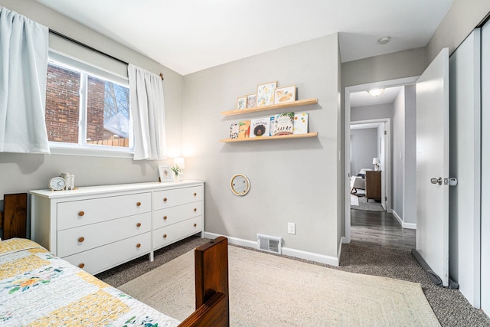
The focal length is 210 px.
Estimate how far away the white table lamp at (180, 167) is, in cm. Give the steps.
Edges: (178, 156), (179, 180)
Physical size ~ 34.9 cm
Size in pixels = sqrt((179 - 178)**2 + (180 - 156)**2) = 24 px
Depth = focal length * physical size / size in pixels = 210 * 34.9 / 24 = 305.4 cm
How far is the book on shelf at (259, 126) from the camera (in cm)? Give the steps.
Edges: (250, 127), (269, 127)
Physical size ~ 23.9 cm
Size in pixels = 269 - 250 = 19 px
Depth = focal length * physical size / size in pixels = 210 * 23.9 / 19 = 264.2 cm
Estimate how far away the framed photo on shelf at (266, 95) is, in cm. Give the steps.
Edges: (266, 83), (266, 105)
Physical size ~ 27.3 cm
Size in pixels = 105 - 83 = 22 px
Depth = focal length * physical size / size in pixels = 210 * 27.3 / 22 = 260.6 cm
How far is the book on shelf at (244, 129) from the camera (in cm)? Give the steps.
Edges: (244, 120), (244, 138)
Physical size ~ 23.1 cm
Size in pixels = 138 - 120 = 18 px
Depth = focal length * physical size / size in pixels = 210 * 23.1 / 18 = 269.5 cm
